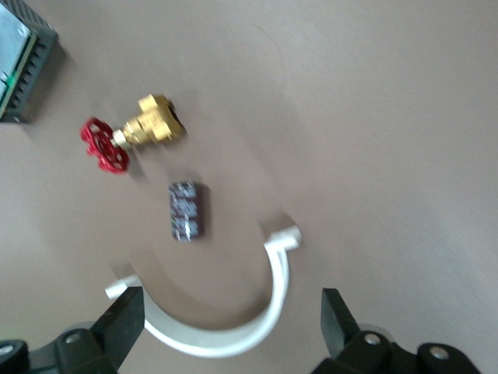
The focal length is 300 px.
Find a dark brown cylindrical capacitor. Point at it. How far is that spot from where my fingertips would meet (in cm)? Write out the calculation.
Where the fingertips would meet: at (232, 304), depth ≈ 16.4 cm
Dark brown cylindrical capacitor: at (185, 194), depth ≈ 25.1 cm
Forward = object depth - fingertip depth = 25.1 - 16.4 = 8.7 cm
Right of the fingertips ≈ -4.4 cm
Down from the fingertips ≈ -5.9 cm
Straight-line distance = √(forward² + right² + down²) = √(8.7² + (-4.4)² + (-5.9)²) = 11.4 cm
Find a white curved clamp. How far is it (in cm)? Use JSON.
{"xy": [196, 342], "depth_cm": 28.7}
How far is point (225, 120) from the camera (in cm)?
25.4
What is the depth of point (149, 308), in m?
0.30
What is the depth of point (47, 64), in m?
0.29
